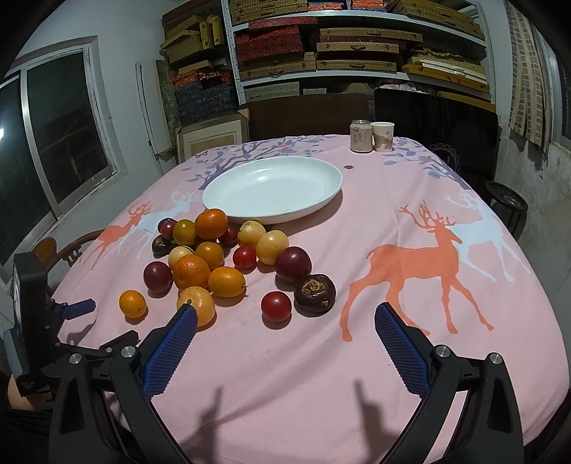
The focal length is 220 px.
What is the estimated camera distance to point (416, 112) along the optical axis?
1.017m

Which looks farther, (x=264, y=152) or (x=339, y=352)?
(x=264, y=152)

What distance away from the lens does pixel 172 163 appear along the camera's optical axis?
5.232 feet

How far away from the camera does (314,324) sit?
195 mm

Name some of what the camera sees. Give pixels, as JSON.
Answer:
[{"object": "white plate", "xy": [314, 200]}]

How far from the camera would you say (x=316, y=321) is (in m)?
0.198

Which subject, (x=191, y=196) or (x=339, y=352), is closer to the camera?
(x=339, y=352)

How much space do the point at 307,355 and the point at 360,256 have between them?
136 mm

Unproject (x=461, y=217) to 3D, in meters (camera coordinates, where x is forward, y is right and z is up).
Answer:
(0.284, 0.293, 0.043)

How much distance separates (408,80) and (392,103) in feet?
0.951

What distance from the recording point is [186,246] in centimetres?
27.6

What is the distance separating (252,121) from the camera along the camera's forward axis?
137.8cm

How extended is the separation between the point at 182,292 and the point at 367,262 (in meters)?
0.208

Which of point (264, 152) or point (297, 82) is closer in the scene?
point (264, 152)

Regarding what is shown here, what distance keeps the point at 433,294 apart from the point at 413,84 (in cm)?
157.4

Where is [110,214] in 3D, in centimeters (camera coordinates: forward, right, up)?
(109.3, -116.2, 18.9)

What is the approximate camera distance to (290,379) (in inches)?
6.15

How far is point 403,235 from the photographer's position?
26.8 centimetres
